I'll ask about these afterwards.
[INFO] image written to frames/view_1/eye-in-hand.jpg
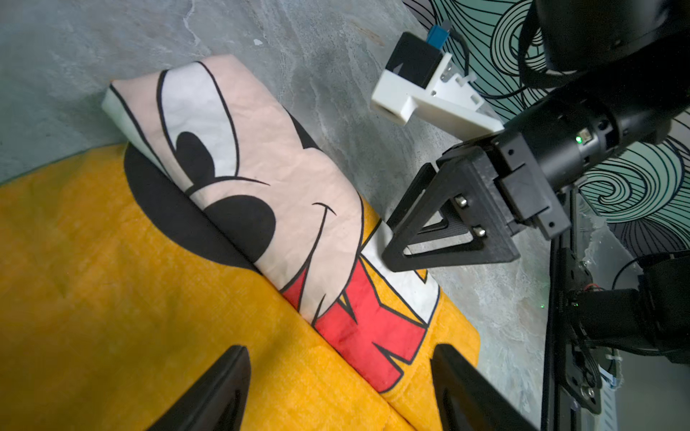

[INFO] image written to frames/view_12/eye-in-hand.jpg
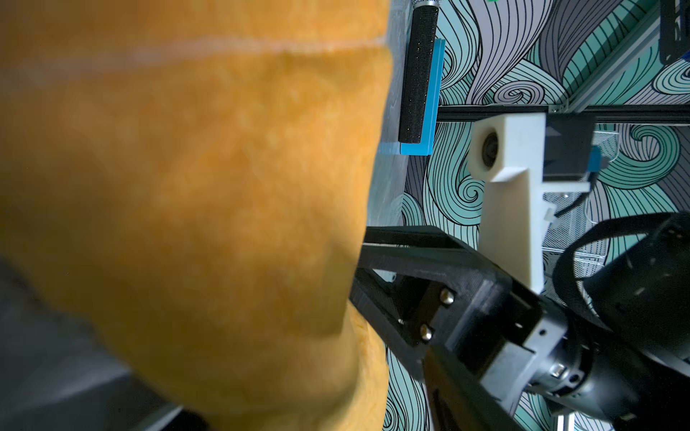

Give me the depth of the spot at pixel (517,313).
116 millimeters
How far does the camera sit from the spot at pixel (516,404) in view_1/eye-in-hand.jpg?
239 millimeters
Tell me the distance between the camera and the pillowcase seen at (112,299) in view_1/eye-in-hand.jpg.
120 millimeters
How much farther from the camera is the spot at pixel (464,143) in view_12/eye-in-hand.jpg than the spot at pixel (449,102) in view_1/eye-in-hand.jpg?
551 millimeters
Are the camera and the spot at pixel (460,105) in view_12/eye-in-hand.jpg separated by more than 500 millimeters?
yes
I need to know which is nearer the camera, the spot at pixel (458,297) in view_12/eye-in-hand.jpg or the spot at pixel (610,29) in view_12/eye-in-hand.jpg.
the spot at pixel (458,297) in view_12/eye-in-hand.jpg
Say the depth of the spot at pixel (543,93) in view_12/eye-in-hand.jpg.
586 millimeters
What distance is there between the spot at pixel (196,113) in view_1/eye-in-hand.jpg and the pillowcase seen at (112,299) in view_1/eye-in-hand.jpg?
105 millimeters
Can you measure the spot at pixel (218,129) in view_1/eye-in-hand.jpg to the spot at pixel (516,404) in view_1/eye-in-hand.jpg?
349 millimeters
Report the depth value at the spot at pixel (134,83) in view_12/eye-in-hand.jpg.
42 millimeters
